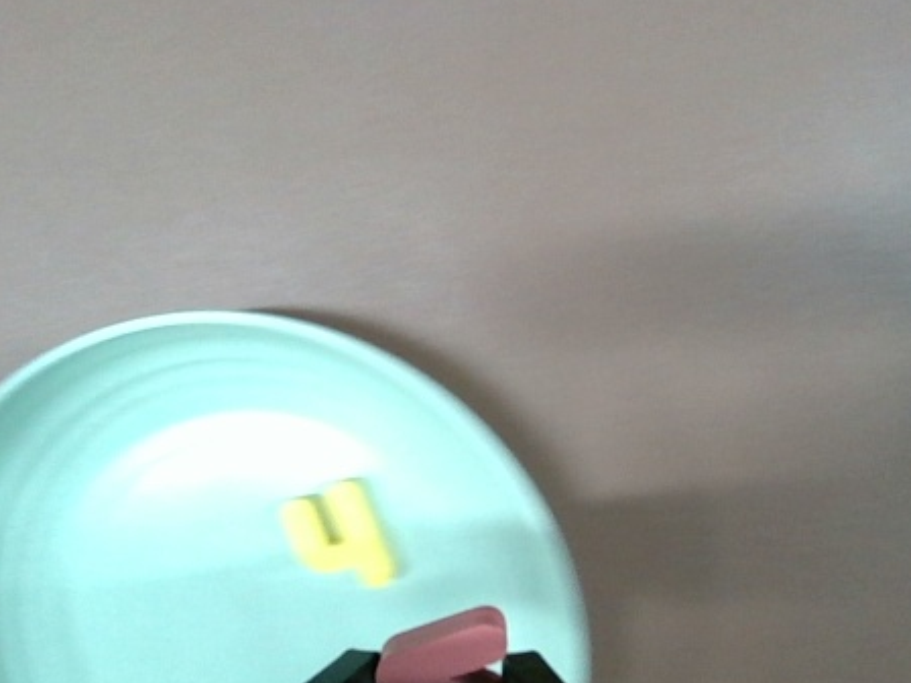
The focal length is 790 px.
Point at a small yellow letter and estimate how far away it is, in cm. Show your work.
Position in the image: (334, 535)
Edge pixels: (300, 557), (379, 526)
Size in pixels = sqrt((379 - 300)^2 + (557 - 526)^2) = 85 px
Physical size ≈ 2.4 cm
Distance from the camera = focal length * physical size / size in pixels = 790 * 2.4 / 85 = 22.3 cm
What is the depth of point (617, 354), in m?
0.230
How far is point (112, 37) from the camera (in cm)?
22.6
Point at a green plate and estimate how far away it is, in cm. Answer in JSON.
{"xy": [104, 576], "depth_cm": 24.3}
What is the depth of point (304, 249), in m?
0.231
